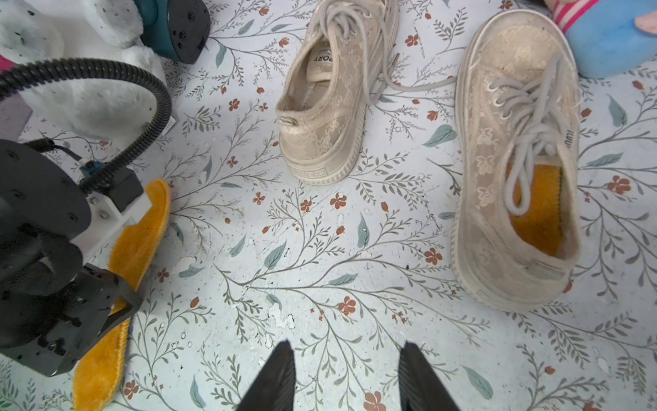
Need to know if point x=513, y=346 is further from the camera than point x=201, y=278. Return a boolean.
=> false
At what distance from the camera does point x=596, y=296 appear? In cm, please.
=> Point x=596, y=296 is at a depth of 20.5 cm.
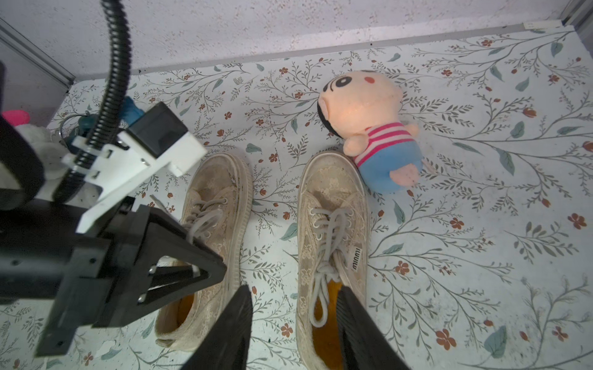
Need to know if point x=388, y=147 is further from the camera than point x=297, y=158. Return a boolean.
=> false
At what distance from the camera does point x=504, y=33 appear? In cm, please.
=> Point x=504, y=33 is at a depth of 38.3 cm.
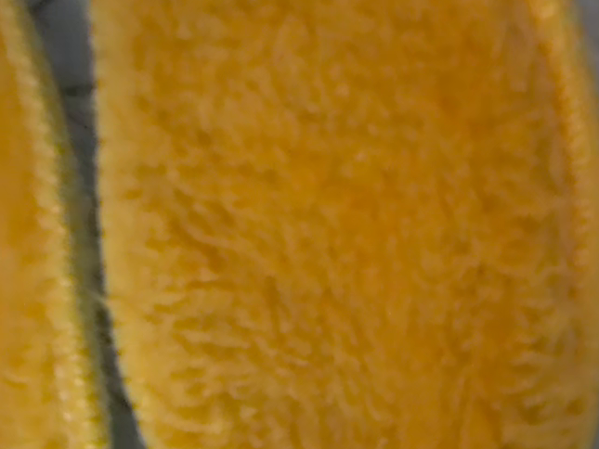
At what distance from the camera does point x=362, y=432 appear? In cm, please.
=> Point x=362, y=432 is at a depth of 9.6 cm.
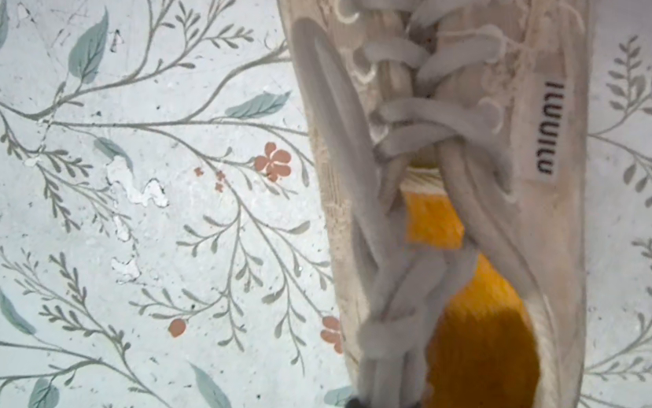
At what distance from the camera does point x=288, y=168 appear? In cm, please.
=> Point x=288, y=168 is at a depth of 21.5 cm.
